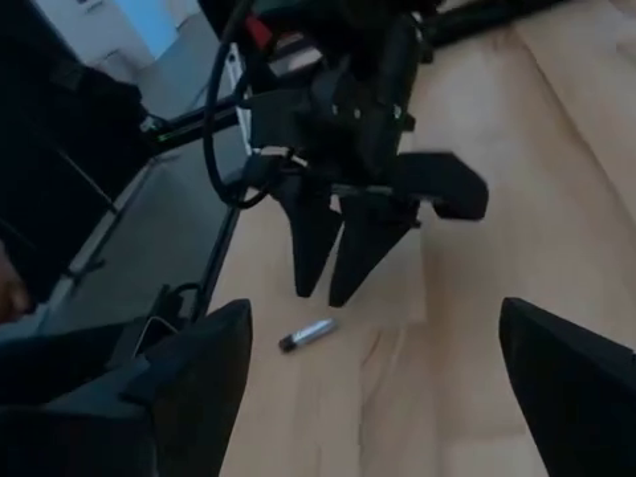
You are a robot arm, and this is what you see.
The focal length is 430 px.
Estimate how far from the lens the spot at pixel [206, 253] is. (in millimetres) 446
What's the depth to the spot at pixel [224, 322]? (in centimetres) 8.8
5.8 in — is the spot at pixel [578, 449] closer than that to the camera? Yes.
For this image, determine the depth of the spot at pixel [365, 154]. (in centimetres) 26.0
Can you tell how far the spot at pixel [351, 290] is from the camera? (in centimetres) 28.7
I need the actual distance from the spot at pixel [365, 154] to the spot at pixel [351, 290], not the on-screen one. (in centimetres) 9.0
